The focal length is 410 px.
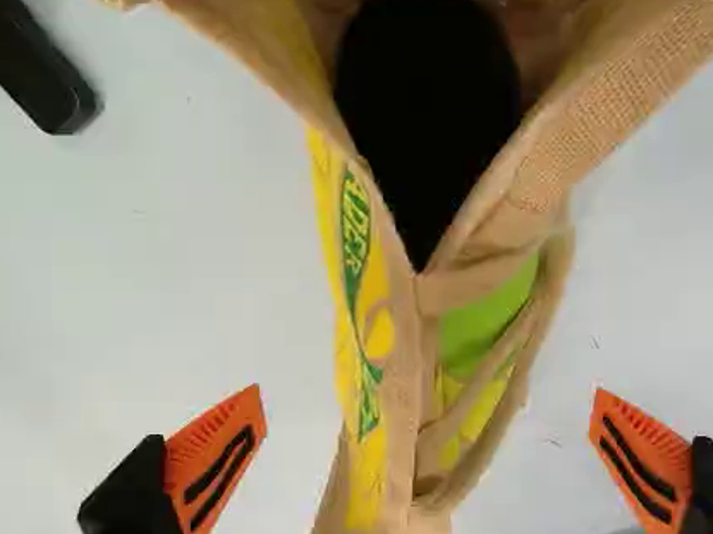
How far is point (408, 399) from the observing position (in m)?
0.202

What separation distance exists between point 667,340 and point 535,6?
0.387 m

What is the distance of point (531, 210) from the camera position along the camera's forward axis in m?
0.167

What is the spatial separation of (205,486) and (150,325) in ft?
1.731

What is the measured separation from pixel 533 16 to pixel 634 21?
0.867 feet

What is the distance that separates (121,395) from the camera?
0.664 m

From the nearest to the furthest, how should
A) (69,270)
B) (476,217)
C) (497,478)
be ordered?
(476,217)
(497,478)
(69,270)

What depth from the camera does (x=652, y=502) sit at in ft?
0.358

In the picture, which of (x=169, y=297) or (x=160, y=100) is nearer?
(x=160, y=100)

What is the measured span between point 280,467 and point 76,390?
333 mm

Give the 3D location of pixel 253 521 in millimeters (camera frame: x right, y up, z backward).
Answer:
(-174, -433, -686)

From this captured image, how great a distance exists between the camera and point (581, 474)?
50.8 cm

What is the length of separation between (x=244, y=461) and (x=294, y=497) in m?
0.569

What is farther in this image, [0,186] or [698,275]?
[0,186]

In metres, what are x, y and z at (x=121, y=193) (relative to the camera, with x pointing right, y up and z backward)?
(-0.279, 0.085, -0.558)

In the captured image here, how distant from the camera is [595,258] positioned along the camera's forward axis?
0.429 m

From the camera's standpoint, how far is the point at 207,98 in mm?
496

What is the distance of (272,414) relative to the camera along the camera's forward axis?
0.608 metres

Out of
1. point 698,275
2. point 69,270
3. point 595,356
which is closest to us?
point 698,275

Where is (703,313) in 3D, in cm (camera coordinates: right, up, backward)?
(40.1, -5.1, -41.0)

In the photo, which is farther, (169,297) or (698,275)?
(169,297)

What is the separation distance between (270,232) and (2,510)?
32.36 inches

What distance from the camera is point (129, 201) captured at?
55.9 cm
